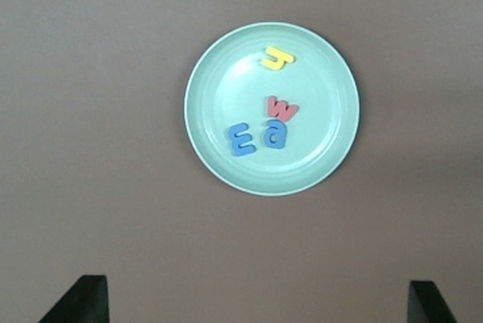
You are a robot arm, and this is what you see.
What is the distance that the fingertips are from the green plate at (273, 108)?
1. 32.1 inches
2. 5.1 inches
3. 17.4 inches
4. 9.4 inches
3
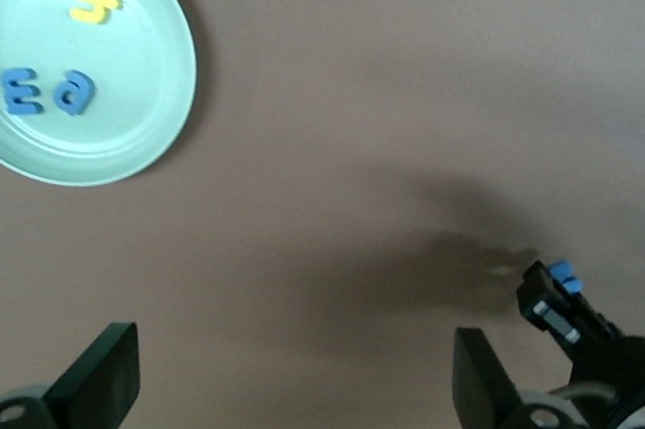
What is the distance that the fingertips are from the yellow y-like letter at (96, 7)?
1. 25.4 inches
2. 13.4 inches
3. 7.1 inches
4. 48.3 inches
2
